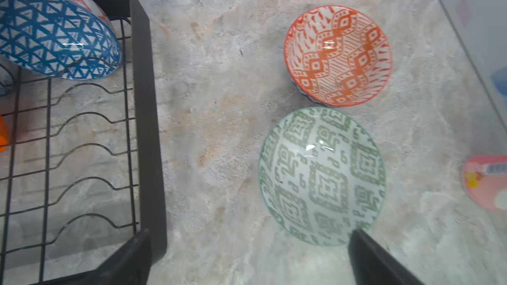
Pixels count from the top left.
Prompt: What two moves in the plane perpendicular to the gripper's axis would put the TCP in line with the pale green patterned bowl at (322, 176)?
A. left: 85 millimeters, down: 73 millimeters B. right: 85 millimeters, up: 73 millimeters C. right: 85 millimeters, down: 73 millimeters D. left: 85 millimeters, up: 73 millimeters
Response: C.

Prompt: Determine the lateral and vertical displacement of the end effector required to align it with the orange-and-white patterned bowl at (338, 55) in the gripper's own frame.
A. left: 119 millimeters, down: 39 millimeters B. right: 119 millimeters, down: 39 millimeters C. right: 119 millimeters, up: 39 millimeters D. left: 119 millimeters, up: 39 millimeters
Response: C.

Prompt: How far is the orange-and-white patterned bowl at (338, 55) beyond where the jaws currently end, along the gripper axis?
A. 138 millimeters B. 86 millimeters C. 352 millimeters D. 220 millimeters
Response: D.

